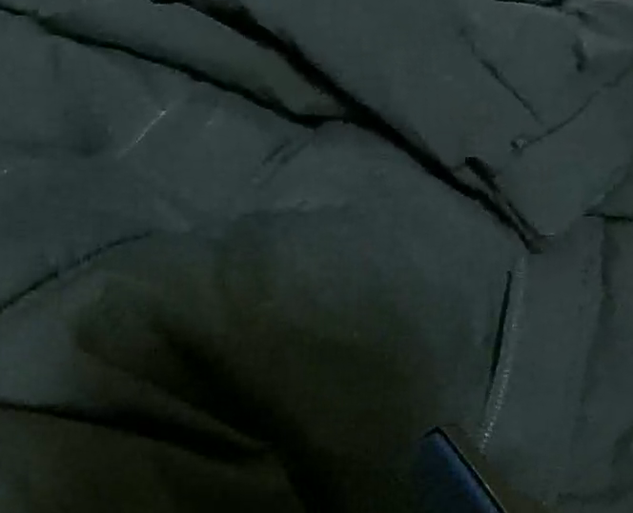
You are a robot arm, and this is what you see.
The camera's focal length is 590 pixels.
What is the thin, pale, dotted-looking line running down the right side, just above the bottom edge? A line of stitching
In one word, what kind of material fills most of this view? Fabric
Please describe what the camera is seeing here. The view is dim and almost filled by dark grey-green cloth with creases and deep folds. A seam runs down the right side, and a shadow darkens the lower left. A dark blue, straight-edged object pokes in at the bottom edge.
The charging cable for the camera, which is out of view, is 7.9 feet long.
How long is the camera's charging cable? 7.9 feet
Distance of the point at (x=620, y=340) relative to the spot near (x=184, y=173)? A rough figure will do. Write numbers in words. One hundred eighty-three millimetres.
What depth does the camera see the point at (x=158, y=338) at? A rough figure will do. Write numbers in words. One hundred seventy-three millimetres.
